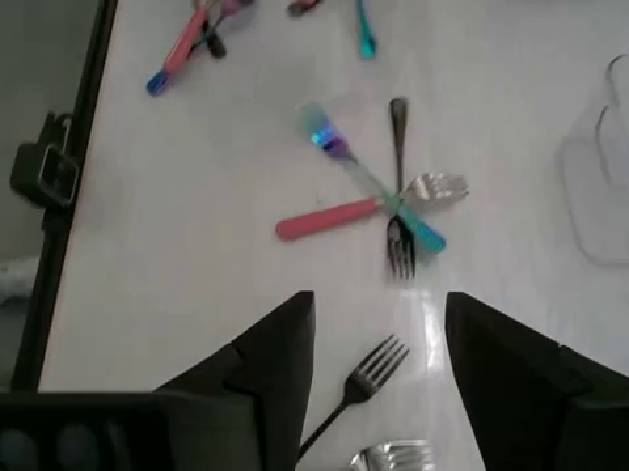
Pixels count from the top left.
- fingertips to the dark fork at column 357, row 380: 25.9 cm
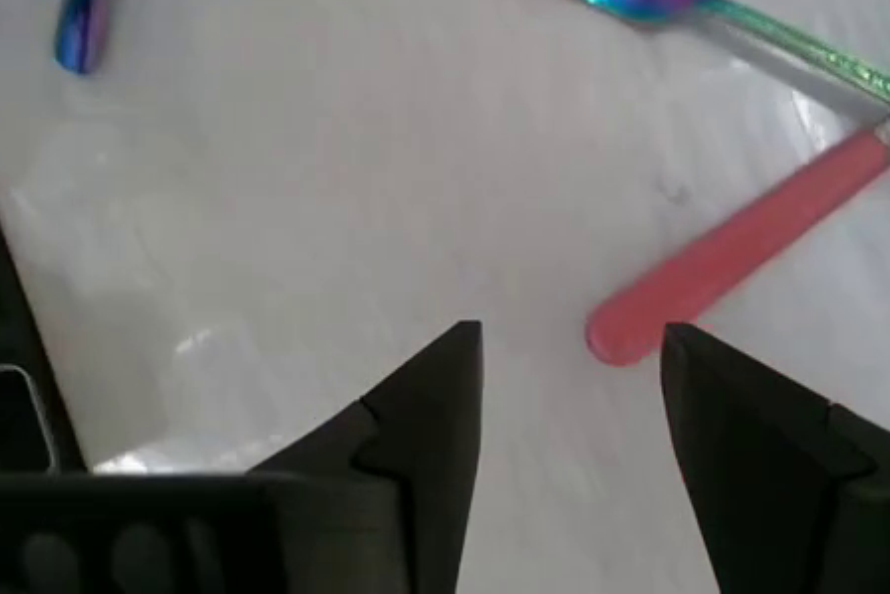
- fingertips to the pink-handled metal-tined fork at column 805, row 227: 10.2 cm
